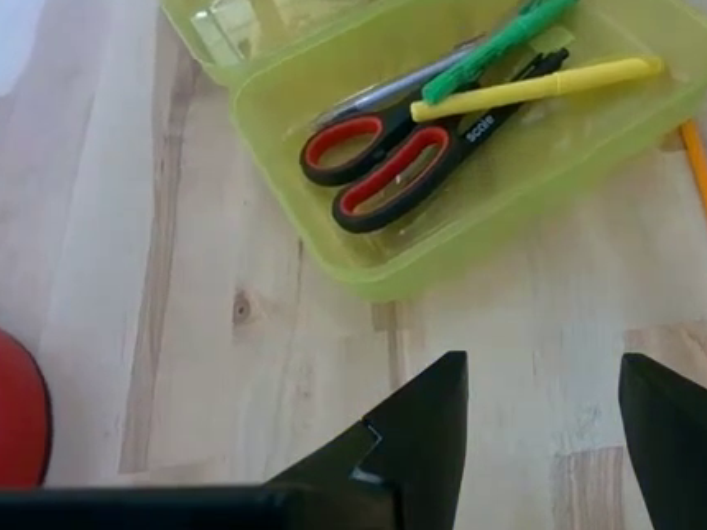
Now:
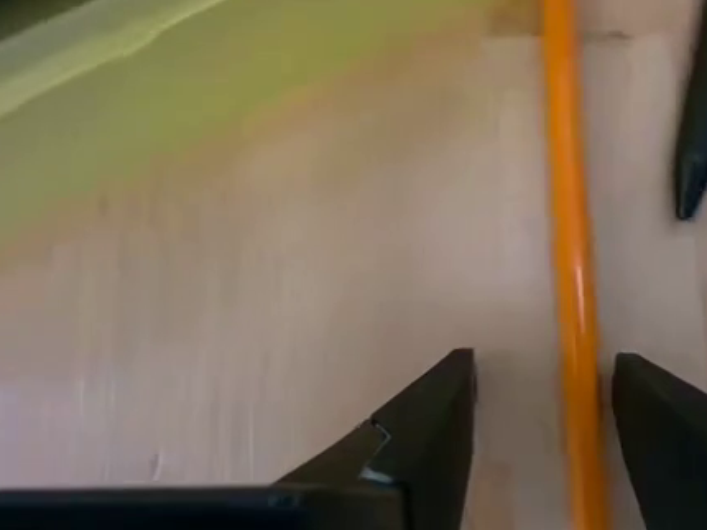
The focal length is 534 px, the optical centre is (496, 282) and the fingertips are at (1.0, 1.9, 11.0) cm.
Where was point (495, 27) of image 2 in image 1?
[665, 149]
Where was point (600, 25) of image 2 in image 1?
out of view
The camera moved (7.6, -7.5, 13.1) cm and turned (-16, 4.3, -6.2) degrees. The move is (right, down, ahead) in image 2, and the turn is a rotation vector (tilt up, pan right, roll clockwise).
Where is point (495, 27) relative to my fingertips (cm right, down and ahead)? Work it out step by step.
Match in image 1: (665, 149)
Lens distortion: small
With the camera's turn undone = (665, 149) rotated by (16, -4.3, 6.2) degrees = (661, -1)
Parallax in x = 661 − 495 = 166 px
Pixels from centre = 661 − 496 = 165 px
Depth = (focal length × move right − pixels from centre × move ahead) ÷ parallax = (534 × 7.6 − 165 × 13.1) ÷ 166 = (4058.4 − 2161.5) ÷ 166 = 1896.9 ÷ 166 = 11.4 cm
Right of the camera = (x − centre x) × depth ÷ focal length = (495 − 496) × 11.4 ÷ 534 = 0.0 cm
Down from the camera = (y − centre y) × depth ÷ focal length = (27 − 282) × 11.4 ÷ 534 = -5.4 cm
Offset = (right, down, depth) − fingertips = (0.0, -5.4, 11.4) − (1.0, 1.9, 11.0) = (-1.0, -7.3, 0.4) cm
Between the fingers? no
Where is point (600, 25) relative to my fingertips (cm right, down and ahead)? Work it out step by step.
Match in image 1: out of view, so can't triangulate
Depth ≈ 11.4 cm
Right of the camera = (x − centre x) × depth ÷ focal length = (600 − 496) × 11.4 ÷ 534 = 2.2 cm
Down from the camera = (y − centre y) × depth ÷ focal length = (25 − 282) × 11.4 ÷ 534 = -5.5 cm
Offset = (right, down, depth) − fingertips = (2.2, -5.5, 11.4) − (1.0, 1.9, 11.0) = (1.2, -7.4, 0.4) cm
Between the fingers? no
